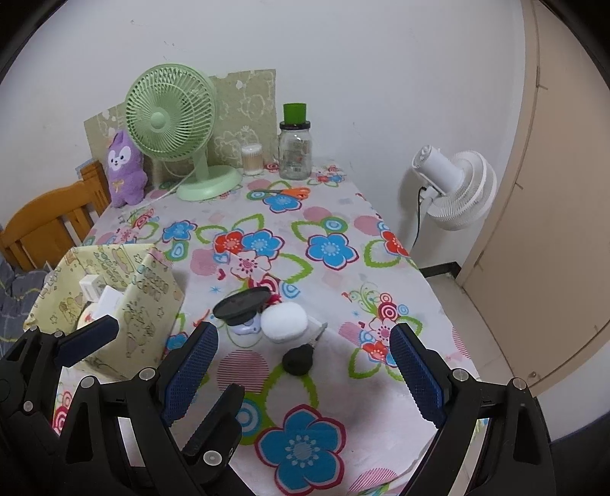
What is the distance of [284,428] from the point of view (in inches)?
7.21

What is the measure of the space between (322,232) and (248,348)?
230 mm

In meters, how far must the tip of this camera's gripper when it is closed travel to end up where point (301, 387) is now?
0.126

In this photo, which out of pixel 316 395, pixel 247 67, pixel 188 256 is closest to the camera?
pixel 316 395

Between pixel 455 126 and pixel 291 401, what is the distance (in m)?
0.951

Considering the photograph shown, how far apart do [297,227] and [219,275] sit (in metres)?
0.157

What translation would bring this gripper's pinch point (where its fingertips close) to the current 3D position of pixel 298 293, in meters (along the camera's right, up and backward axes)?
(-0.007, -0.004, -0.171)

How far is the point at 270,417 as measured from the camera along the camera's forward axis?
0.627 ft

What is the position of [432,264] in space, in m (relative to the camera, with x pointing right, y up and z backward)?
(0.724, -0.017, -1.172)

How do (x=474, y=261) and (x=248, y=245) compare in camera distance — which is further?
(x=474, y=261)

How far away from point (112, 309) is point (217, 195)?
34.8cm

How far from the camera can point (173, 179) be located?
0.592m

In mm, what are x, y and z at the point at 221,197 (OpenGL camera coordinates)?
(-183, 143, -494)

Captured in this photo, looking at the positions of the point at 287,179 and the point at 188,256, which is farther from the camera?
the point at 287,179

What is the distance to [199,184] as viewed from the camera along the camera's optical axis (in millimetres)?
504

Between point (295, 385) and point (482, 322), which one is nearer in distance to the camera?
point (295, 385)

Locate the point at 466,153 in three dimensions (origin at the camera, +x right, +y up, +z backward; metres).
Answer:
(0.529, 0.346, -0.564)

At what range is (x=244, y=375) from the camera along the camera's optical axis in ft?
0.732

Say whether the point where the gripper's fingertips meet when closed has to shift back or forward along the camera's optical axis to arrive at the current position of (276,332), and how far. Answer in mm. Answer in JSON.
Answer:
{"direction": "forward", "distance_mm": 113}

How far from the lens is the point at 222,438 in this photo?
72 millimetres

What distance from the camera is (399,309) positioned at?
0.281m

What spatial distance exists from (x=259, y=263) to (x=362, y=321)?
0.168 m

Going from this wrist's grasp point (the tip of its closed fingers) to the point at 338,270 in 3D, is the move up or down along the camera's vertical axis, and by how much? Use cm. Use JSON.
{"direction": "up", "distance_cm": 2.4}

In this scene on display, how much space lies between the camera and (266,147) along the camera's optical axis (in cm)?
60.6

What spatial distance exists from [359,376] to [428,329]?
110 millimetres

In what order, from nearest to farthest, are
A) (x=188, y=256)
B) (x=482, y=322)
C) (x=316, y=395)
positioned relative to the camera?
1. (x=316, y=395)
2. (x=188, y=256)
3. (x=482, y=322)

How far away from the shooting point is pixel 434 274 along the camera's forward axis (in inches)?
49.33
